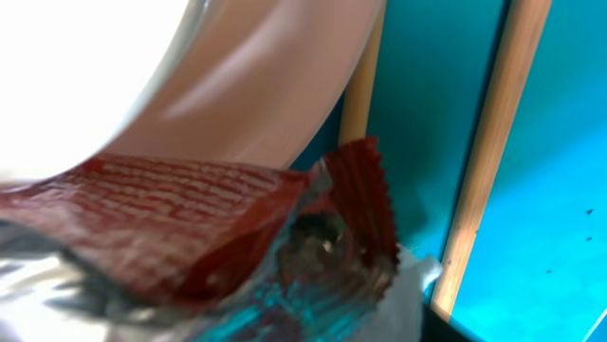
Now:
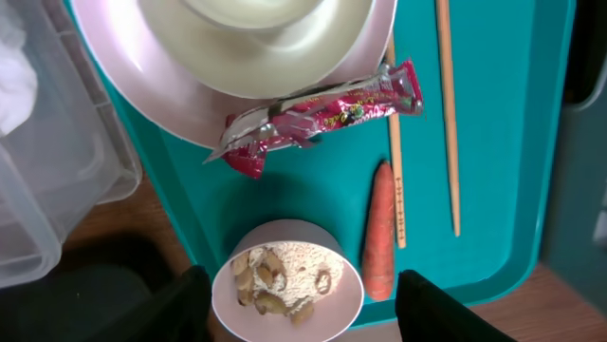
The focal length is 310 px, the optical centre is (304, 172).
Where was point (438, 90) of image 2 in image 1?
[442, 225]
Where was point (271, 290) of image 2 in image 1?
out of view
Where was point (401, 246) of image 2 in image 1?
out of view
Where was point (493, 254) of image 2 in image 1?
out of view
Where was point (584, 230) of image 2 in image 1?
out of view
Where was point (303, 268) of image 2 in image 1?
out of view
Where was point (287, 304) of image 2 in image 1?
out of view
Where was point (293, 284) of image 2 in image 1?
out of view
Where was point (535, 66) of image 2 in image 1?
out of view
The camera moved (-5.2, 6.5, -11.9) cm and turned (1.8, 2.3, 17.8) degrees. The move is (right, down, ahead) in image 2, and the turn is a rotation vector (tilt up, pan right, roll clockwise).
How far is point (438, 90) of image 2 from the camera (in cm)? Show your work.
Match in image 1: (442, 225)
Lens distortion: small
With the camera's turn undone = (442, 225) rotated by (-1.8, -2.3, -17.8) degrees = (439, 192)
Parallax in y = 192 - 90 = 102 px
Pixels from centre = 192 - 172 = 20 px
Depth = (focal length * move down - pixels from centre * move ahead) / parallax = (310 * 6.5 - 20 * (-11.9)) / 102 = (2015 - (-238)) / 102 = 2253 / 102 = 22.1 cm
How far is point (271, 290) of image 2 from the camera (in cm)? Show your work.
Match in image 1: out of view, so can't triangulate
Depth: about 26.5 cm
